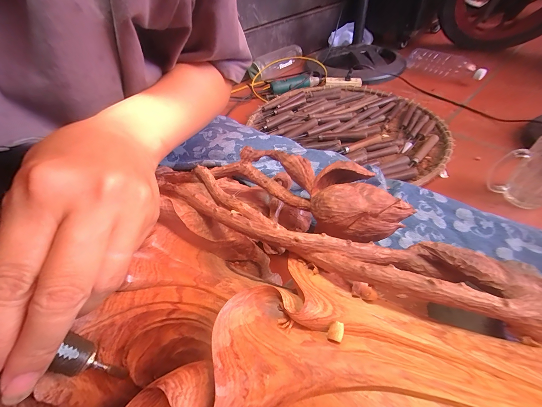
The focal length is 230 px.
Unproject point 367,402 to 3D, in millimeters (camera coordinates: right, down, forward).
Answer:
(37, 75, 89)

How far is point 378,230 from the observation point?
0.148 m

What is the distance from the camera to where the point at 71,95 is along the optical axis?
16.9cm

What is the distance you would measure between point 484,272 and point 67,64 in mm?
274

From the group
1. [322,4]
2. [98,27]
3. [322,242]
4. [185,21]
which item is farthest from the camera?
[322,4]

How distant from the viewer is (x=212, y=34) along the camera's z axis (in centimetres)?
21.7

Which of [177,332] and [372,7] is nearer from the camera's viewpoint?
[177,332]

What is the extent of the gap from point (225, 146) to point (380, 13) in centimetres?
111.6

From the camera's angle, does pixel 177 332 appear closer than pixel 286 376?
No

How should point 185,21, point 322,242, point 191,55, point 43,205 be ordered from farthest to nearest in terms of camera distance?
point 191,55 > point 185,21 > point 322,242 > point 43,205

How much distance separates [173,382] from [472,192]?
0.587 m

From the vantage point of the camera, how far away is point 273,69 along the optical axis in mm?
949

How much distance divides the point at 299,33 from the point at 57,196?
46.74 inches

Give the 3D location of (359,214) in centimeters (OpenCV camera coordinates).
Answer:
(5.5, 0.7, 14.6)

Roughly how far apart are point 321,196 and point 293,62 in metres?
0.967

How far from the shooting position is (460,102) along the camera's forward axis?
2.246ft

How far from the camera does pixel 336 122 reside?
0.628m

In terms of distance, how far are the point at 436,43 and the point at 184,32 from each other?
4.320 feet

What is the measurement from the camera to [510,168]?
0.435m

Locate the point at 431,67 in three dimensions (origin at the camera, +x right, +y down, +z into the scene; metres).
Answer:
(0.560, -0.476, 0.821)

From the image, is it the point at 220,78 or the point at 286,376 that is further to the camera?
the point at 220,78

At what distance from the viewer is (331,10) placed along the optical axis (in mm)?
1020

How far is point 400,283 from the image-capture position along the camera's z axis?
0.110 meters
